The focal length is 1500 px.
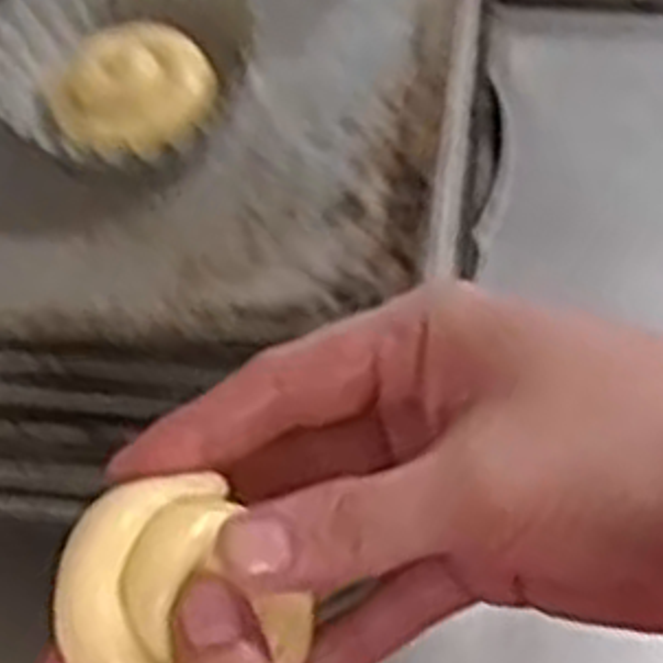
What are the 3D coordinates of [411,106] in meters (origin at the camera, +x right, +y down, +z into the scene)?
(0.028, -0.079, 0.523)

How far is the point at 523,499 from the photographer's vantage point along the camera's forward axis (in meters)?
0.325

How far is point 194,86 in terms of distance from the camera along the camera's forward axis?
0.519 metres

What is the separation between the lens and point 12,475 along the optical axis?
0.612 metres

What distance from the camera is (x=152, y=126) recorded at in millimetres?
514

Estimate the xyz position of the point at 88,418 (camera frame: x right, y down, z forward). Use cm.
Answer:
(-9.0, 3.2, 55.8)

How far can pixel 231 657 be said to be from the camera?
0.348 m

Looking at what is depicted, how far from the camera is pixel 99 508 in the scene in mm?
364

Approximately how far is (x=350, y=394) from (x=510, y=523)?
0.216ft

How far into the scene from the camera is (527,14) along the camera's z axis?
80.8 centimetres

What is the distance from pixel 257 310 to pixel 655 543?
0.595 ft

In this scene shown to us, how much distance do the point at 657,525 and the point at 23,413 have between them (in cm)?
29.5

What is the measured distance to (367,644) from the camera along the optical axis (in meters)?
0.397

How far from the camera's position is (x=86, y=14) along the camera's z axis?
0.560 metres

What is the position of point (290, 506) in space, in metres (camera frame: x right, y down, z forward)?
(-0.009, 0.040, 0.346)

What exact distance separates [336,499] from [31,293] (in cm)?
18.4
